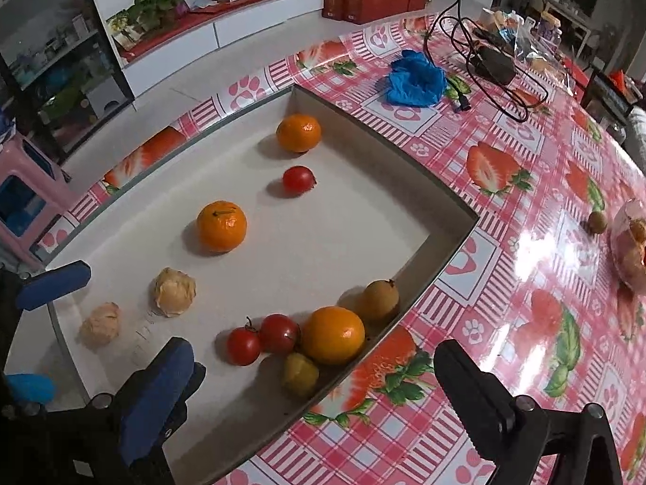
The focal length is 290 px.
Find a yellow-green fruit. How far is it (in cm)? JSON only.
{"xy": [300, 373], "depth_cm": 14.9}
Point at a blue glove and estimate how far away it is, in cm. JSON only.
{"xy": [414, 81], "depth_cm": 29.3}
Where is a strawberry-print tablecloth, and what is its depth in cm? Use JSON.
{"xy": [520, 199], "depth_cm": 23.0}
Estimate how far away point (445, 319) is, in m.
0.185
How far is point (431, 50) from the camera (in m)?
0.362
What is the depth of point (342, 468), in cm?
14.4
